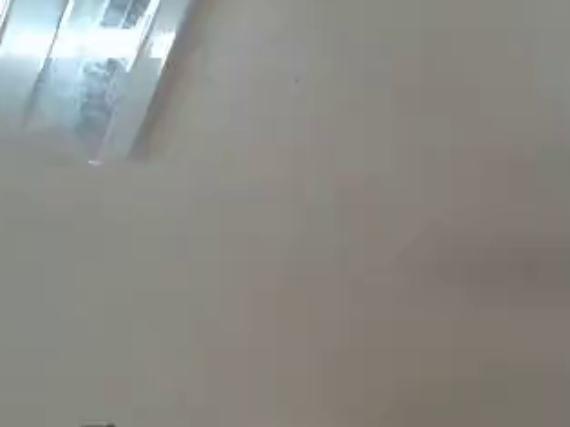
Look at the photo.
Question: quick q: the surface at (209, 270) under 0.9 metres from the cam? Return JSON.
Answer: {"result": true}

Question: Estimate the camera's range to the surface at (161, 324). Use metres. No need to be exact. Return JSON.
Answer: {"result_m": 0.67}

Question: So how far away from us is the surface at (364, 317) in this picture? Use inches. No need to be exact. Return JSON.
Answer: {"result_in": 25}

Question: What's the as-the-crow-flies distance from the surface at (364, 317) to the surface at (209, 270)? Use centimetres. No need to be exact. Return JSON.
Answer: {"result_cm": 15}

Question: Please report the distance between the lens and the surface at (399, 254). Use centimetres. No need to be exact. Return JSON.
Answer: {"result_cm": 63}

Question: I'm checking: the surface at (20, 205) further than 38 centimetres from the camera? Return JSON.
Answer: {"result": true}

